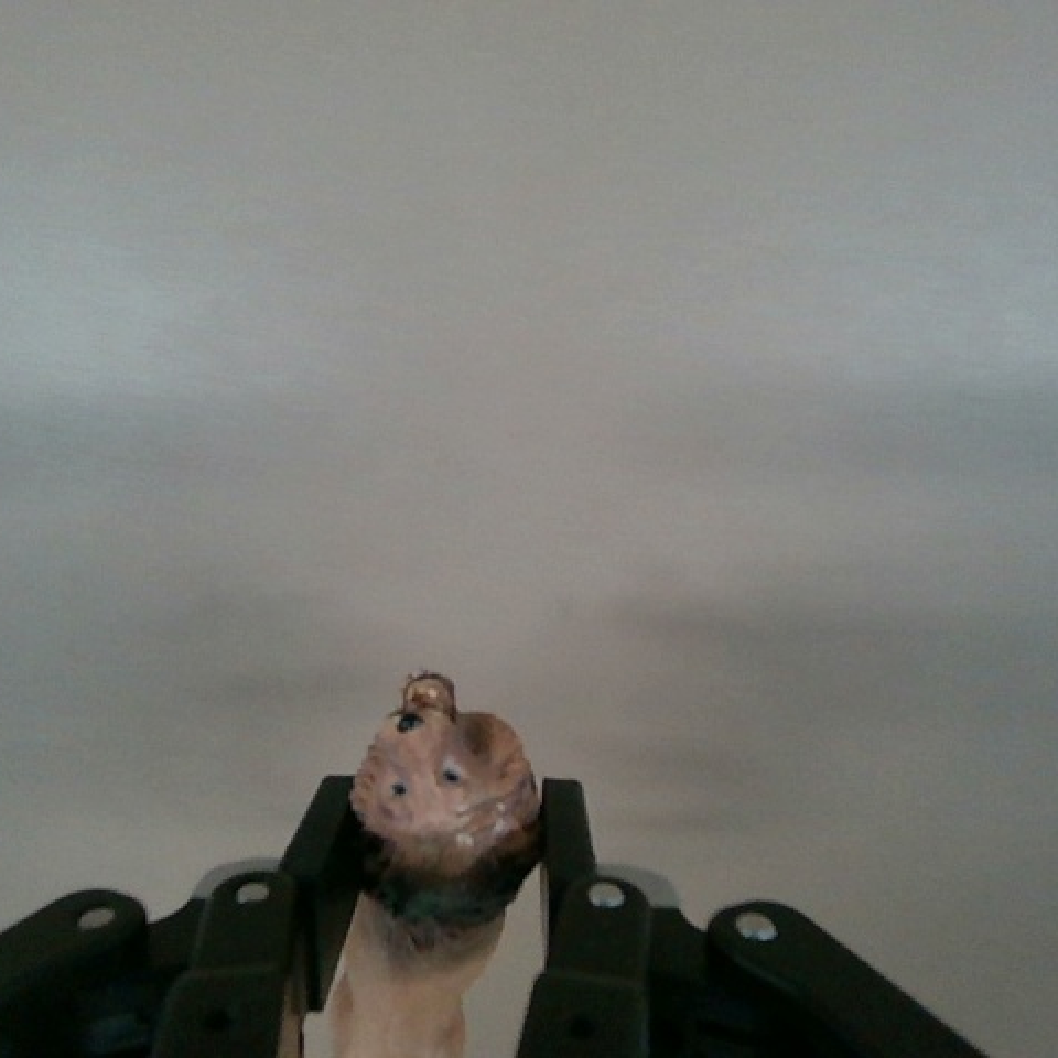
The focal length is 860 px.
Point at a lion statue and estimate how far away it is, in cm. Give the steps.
Position in the image: (446, 801)
Endpoints: (367, 863), (525, 879)
Apparent span = √((525 - 367)² + (879 - 863)²) = 159 px
Real span ≈ 2.6 cm
Depth = focal length × real span / apparent span = 860 × 2.6 / 159 = 14.1 cm
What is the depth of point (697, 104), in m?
0.27
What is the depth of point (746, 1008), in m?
0.10
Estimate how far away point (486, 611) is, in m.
0.30
